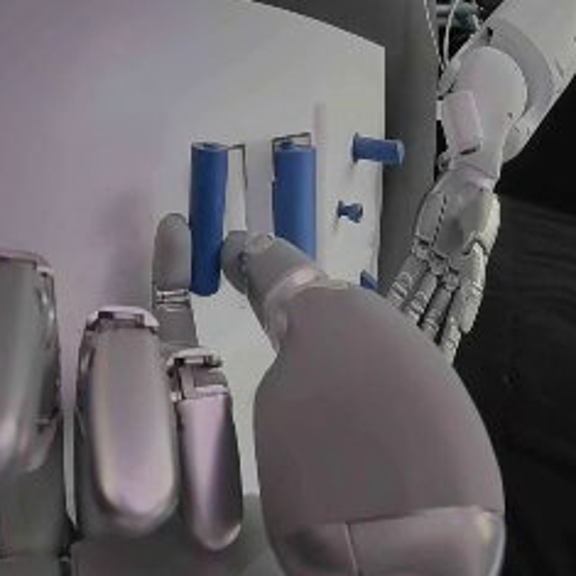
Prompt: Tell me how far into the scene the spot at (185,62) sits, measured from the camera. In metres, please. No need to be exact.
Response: ~0.14 m

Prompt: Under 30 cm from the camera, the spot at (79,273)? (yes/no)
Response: yes

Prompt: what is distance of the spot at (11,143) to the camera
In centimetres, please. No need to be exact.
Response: ~9 cm

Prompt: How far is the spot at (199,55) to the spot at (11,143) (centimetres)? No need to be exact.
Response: ~10 cm

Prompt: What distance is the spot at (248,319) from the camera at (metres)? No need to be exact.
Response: ~0.22 m

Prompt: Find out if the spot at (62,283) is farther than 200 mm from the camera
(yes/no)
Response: no

